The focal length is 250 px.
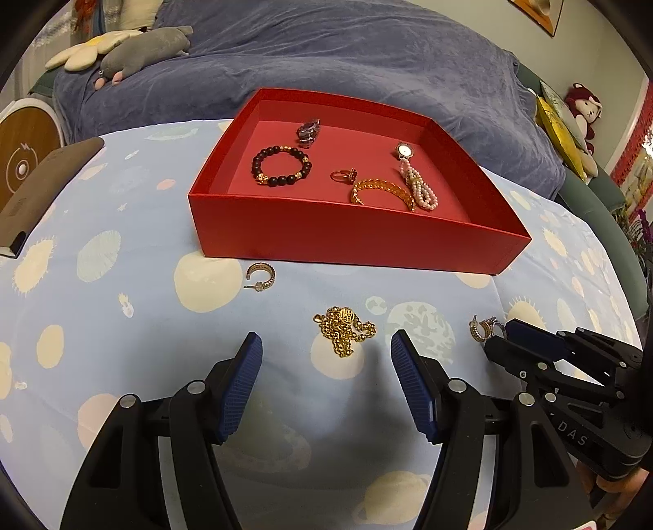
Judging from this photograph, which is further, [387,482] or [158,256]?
[158,256]

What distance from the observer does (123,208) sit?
15.9 cm

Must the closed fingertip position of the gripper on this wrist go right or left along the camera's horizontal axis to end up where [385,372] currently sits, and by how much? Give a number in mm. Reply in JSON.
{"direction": "right", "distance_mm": 32}

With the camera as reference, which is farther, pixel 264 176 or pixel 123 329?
pixel 264 176

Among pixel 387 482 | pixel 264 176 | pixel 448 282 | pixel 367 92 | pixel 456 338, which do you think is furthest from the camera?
pixel 367 92

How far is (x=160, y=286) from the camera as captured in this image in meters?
0.13

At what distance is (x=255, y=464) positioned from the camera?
89 millimetres

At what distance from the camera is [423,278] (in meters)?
0.17

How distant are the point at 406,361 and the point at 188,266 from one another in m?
0.14

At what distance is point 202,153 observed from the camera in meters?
0.22

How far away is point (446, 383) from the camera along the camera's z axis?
0.250 feet

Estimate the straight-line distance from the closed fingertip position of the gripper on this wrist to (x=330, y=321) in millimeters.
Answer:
13

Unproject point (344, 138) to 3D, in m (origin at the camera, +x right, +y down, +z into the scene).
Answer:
(0.021, -0.169, 0.283)

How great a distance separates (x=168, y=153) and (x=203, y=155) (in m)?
0.05

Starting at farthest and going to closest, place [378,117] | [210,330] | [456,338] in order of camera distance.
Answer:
1. [378,117]
2. [456,338]
3. [210,330]

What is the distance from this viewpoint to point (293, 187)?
205 mm

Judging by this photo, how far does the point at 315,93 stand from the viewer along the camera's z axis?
0.849 ft

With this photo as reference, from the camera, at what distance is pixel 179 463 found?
4.1cm

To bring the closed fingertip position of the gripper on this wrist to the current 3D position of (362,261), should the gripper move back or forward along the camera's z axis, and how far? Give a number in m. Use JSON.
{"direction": "forward", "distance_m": 0.033}

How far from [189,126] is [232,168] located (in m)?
0.16

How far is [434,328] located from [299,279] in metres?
0.09

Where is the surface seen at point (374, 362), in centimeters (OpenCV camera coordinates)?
(2.5, 4.8, 13.1)

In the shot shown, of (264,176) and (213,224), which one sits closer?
(213,224)

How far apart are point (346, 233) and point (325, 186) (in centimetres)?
9.1

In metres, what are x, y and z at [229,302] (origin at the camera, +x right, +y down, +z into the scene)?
(-0.056, 0.016, 0.136)

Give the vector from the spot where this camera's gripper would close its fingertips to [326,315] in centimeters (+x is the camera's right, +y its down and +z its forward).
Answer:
(-0.1, -1.1, 1.2)

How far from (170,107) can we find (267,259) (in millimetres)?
761
